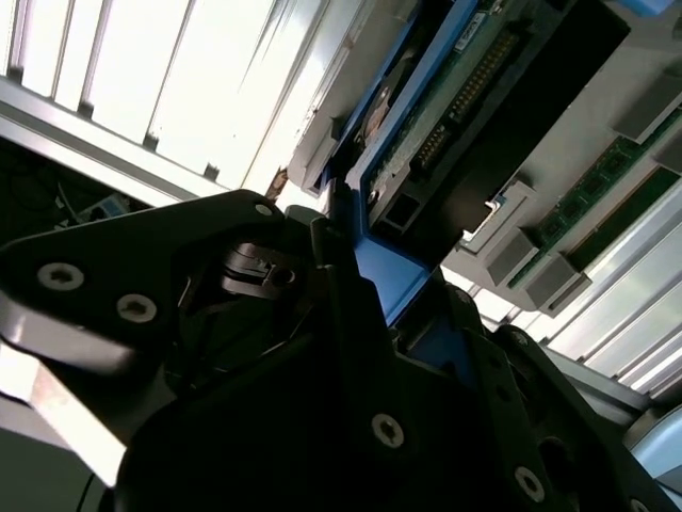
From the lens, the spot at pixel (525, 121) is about 11 centimetres away.
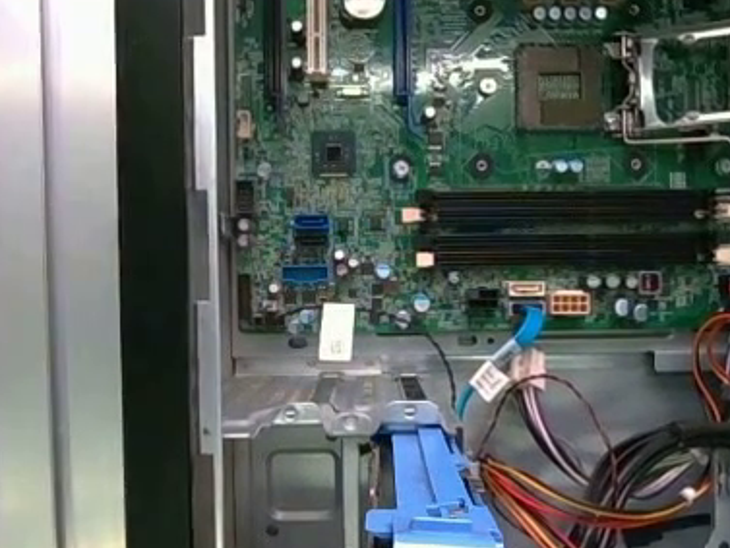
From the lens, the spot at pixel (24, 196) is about 39 centimetres away.
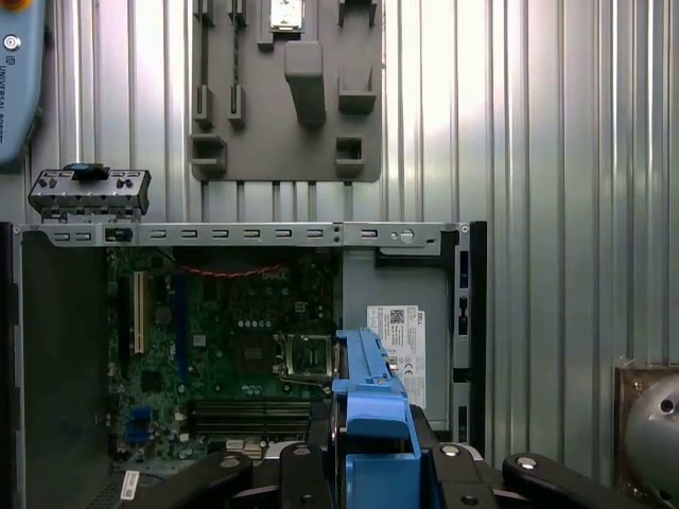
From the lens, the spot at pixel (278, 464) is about 11 centimetres away.
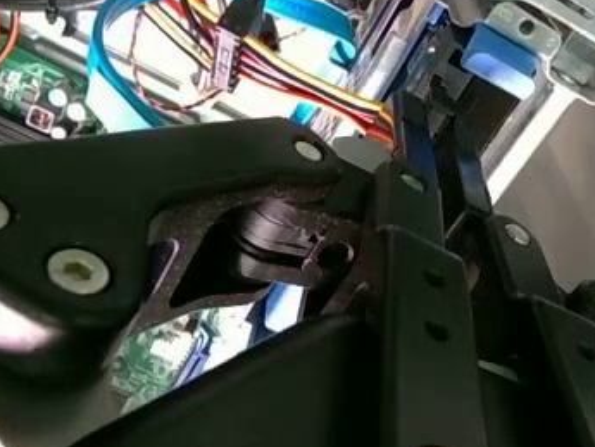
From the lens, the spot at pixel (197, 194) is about 9 centimetres away.
